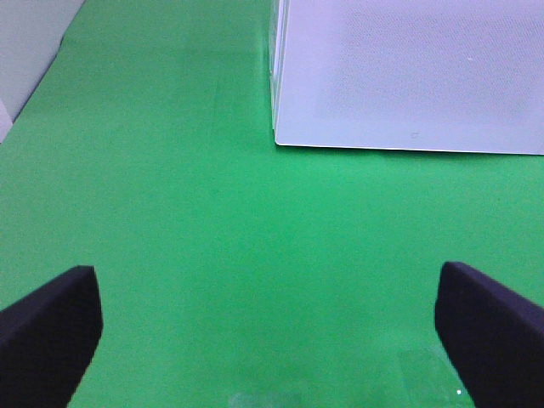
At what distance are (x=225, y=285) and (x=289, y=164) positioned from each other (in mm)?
186

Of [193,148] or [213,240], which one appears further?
[193,148]

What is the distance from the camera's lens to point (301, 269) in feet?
1.41

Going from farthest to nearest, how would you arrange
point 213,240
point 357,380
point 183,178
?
point 183,178 → point 213,240 → point 357,380

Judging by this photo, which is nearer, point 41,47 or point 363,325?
point 363,325

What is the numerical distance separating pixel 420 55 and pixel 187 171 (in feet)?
0.98

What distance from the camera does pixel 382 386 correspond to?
1.171 ft

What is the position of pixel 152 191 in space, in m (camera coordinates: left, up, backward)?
(0.137, -0.007, -0.490)

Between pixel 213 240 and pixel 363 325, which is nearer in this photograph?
pixel 363 325

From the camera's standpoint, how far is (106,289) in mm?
404

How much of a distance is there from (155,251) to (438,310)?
0.36 metres

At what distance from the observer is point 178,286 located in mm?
409

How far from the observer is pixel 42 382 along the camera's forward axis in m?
0.09

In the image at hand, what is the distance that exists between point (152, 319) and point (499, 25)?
17.83 inches

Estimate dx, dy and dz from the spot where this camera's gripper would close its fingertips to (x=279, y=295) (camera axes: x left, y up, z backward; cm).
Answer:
(-0.9, -7.5, -28.8)

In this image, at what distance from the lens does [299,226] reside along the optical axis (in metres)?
0.47

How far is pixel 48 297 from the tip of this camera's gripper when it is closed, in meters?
0.06

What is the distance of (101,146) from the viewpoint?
0.54 metres

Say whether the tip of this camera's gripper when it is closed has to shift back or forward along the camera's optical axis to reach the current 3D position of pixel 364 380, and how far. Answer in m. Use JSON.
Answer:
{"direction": "forward", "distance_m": 0.239}

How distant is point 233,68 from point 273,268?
37.1 centimetres

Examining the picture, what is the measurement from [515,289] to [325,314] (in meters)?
0.20

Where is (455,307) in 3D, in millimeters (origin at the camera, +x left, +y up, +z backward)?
(-49, -32, -112)

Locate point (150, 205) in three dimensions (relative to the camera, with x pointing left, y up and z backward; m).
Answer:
(0.136, -0.022, -0.476)

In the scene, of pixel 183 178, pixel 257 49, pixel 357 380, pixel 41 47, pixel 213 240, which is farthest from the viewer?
pixel 257 49

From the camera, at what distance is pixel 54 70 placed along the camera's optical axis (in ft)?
2.12

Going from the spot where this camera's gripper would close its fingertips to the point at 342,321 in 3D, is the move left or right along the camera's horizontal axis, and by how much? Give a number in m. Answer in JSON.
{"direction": "right", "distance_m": 0.067}

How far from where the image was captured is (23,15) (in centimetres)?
58.5
